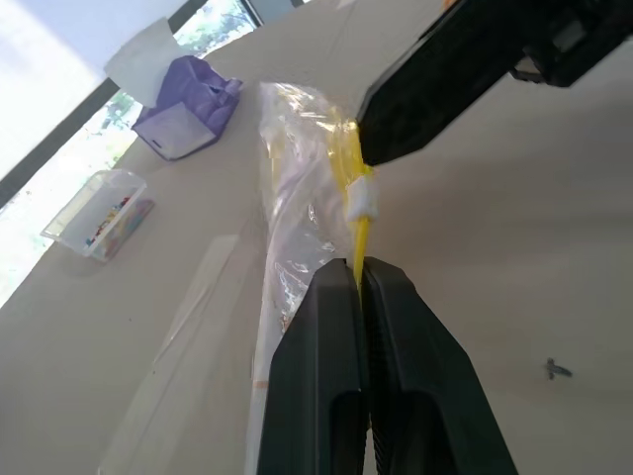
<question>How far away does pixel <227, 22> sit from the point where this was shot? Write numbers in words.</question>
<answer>one thousand one hundred forty-one millimetres</answer>
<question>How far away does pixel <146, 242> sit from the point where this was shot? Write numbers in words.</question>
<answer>three hundred eighty-seven millimetres</answer>
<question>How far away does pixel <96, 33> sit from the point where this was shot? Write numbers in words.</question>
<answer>seven hundred seventy-four millimetres</answer>
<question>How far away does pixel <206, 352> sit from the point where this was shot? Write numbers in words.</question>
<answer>two hundred thirty-nine millimetres</answer>
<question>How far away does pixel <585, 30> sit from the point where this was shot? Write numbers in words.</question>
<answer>one hundred twelve millimetres</answer>
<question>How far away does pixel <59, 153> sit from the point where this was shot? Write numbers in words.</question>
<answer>seven hundred sixty millimetres</answer>
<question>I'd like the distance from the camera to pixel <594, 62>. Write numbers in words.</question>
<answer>one hundred nineteen millimetres</answer>
